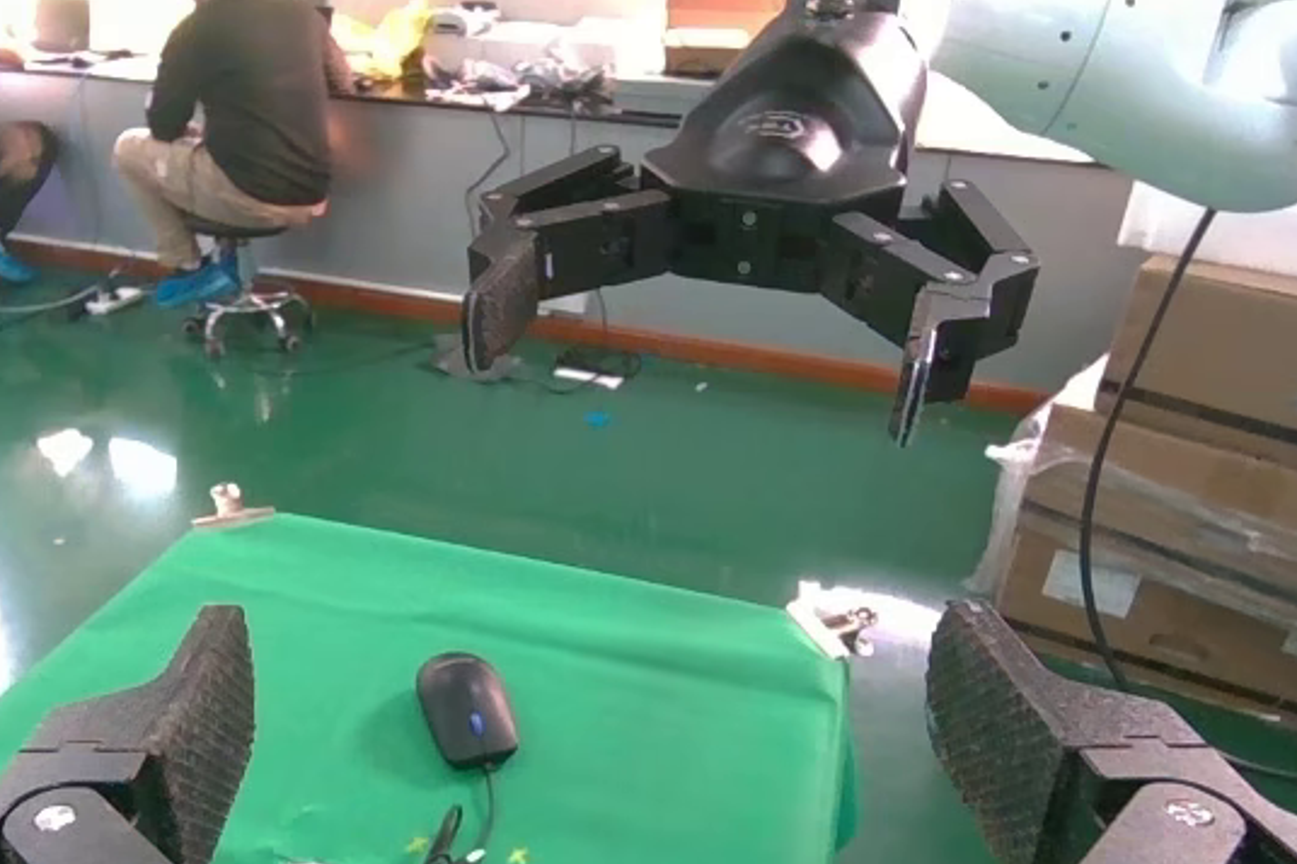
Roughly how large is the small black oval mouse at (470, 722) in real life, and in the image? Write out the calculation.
Physical size: about 9.0 cm
Endpoints: (448, 654), (487, 771)
Size in pixels = sqrt((487 - 448)^2 + (771 - 654)^2) = 123 px
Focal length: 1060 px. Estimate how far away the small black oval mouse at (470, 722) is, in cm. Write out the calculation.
Depth = focal length * physical size / size in pixels = 1060 * 9.0 / 123 = 77.6 cm
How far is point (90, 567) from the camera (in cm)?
216.9
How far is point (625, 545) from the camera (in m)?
2.322
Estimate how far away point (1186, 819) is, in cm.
10.3
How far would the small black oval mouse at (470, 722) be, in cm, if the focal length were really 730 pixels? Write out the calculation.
Depth = focal length * physical size / size in pixels = 730 * 9.0 / 123 = 53.4 cm
